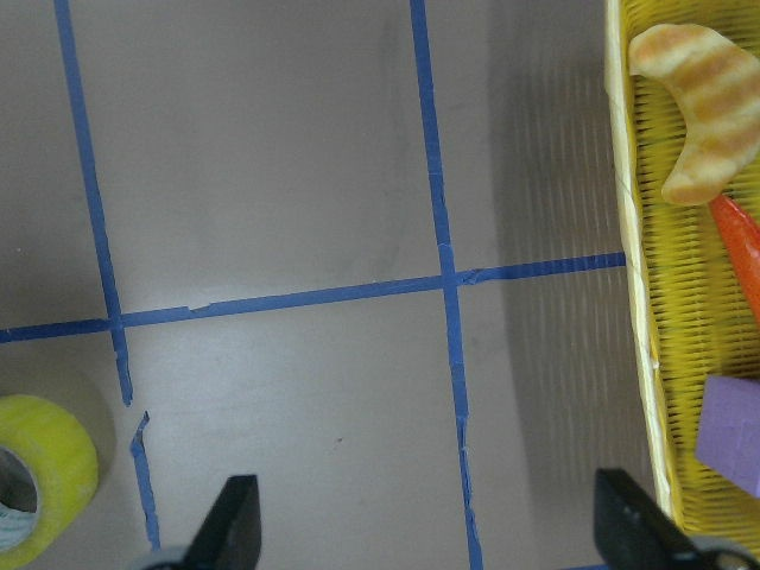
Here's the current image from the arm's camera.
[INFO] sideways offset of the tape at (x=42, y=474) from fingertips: Left by 23.8cm.
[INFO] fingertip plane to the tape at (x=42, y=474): 19.0cm.
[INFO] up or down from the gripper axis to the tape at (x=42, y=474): Down.
